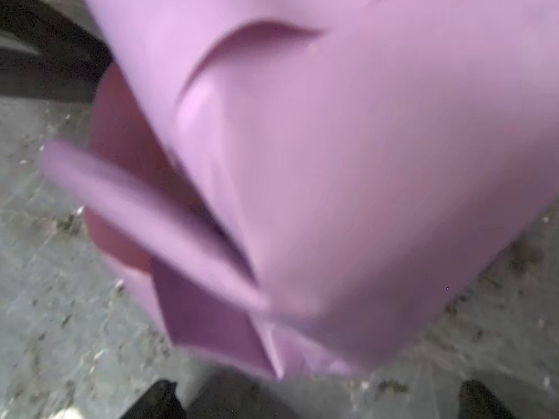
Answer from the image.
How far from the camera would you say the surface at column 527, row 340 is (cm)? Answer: 10.0 cm
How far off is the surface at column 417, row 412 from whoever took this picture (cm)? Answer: 9.9 cm
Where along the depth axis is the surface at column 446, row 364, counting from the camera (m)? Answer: 0.102 m
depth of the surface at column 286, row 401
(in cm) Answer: 10.6 cm
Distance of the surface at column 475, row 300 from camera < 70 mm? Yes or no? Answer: no
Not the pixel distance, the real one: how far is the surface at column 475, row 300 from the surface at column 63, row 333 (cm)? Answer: 12.3 cm
